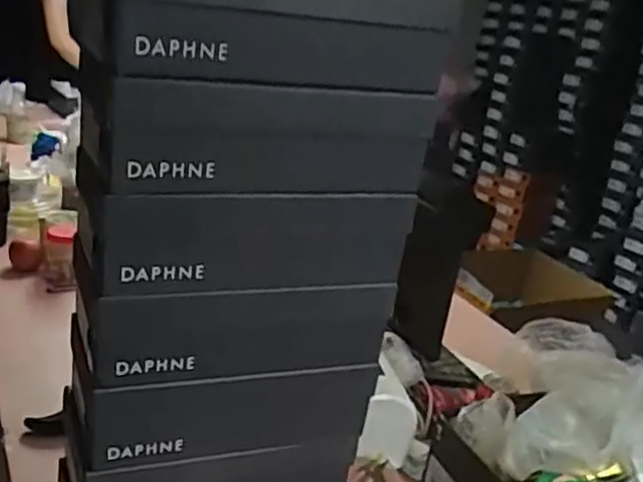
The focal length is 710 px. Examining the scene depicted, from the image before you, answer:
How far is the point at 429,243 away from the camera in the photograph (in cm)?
159.6

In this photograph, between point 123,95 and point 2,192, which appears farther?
point 2,192

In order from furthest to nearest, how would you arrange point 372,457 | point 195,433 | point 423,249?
1. point 423,249
2. point 372,457
3. point 195,433

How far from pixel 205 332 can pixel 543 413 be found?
53.2 centimetres

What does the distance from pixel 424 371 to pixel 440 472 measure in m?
0.309

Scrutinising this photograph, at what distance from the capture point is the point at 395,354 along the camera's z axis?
1.219 metres

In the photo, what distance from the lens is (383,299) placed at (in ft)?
2.400

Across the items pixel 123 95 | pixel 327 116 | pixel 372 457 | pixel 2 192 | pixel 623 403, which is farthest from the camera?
pixel 2 192

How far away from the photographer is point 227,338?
0.674 meters

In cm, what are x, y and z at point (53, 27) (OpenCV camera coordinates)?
(-74.6, -59.6, 193.7)

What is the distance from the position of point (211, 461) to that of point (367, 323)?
21.4 centimetres

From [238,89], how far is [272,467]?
414 mm

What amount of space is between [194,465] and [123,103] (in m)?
0.378

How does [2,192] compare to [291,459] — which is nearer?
[291,459]

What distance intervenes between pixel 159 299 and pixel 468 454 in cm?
54.8

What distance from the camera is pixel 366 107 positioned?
0.643 meters

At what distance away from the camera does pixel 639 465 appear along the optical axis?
85.2cm

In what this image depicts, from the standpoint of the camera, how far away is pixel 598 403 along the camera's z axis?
3.113ft

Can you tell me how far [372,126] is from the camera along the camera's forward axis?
659mm

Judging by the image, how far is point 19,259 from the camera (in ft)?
4.653

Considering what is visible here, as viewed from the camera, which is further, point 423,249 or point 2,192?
point 423,249

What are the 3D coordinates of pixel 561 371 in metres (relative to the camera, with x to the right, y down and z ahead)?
(0.362, 0.198, 1.115)

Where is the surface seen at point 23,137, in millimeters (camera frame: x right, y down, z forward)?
(-991, -345, 2304)
